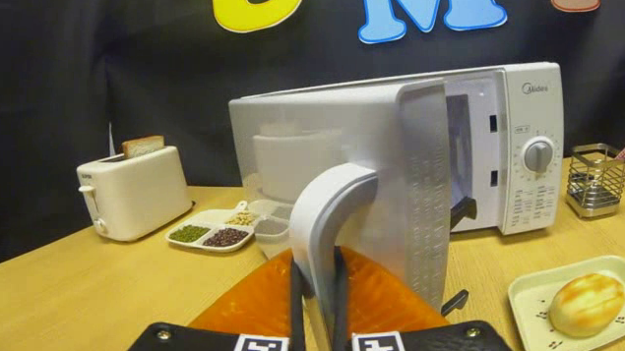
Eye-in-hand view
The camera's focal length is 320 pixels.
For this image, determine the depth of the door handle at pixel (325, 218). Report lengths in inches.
4.7

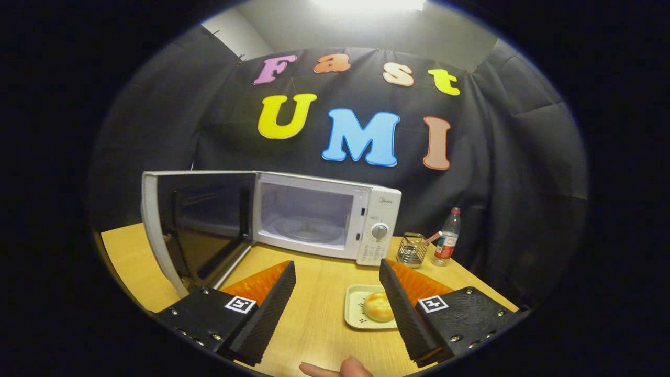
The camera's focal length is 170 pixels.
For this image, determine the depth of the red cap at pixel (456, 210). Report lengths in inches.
17.2

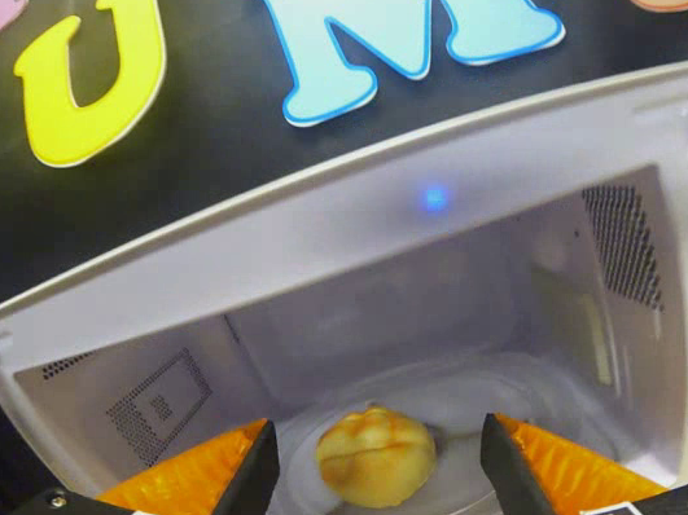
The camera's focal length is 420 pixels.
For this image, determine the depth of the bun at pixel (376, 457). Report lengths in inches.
8.3

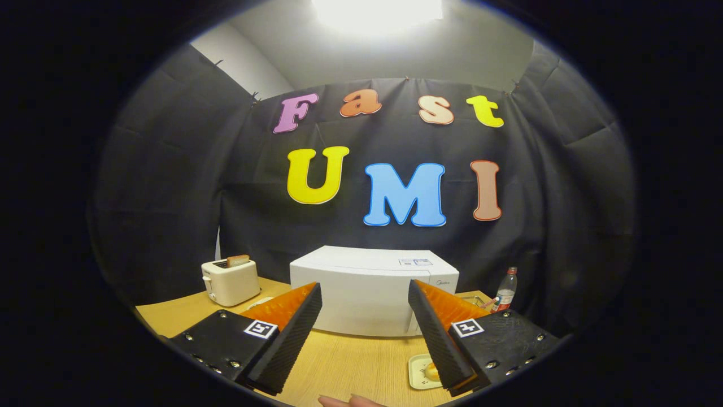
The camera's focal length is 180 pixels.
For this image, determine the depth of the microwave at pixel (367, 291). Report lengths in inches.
14.8

